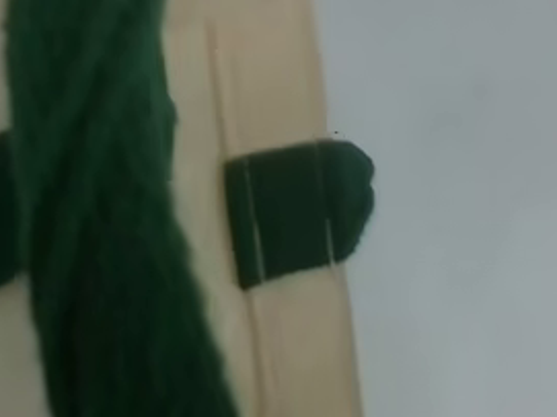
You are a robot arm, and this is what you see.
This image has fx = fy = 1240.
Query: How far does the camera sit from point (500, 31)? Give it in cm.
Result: 41.5cm from the camera.
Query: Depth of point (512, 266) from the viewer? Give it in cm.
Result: It's about 39.8cm away.
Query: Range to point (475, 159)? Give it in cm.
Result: I'd estimate 40.3cm.
